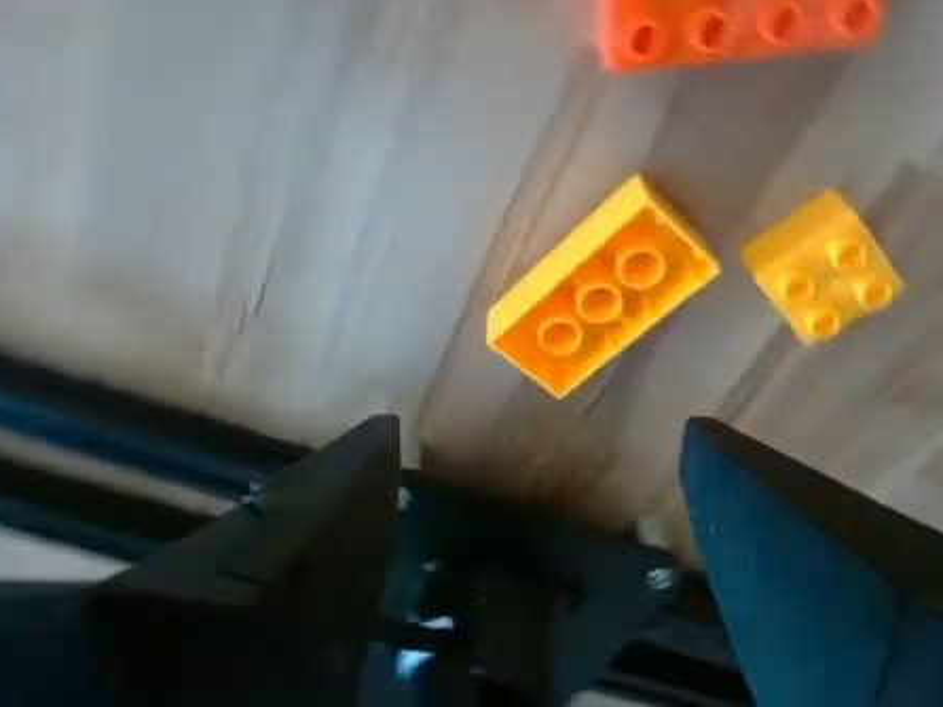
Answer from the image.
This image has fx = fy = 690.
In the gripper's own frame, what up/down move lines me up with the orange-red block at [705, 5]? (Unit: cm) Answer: up: 7
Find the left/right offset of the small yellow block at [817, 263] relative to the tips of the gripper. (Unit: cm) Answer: right: 8
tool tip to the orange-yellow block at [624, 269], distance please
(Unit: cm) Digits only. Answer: 9
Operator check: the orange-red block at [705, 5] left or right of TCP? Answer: right
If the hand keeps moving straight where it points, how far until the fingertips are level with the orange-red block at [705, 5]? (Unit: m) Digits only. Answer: 0.07
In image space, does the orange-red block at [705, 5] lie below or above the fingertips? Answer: above
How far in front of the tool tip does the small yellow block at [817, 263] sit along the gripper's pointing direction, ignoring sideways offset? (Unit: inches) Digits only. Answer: 3
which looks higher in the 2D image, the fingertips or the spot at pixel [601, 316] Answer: the spot at pixel [601, 316]
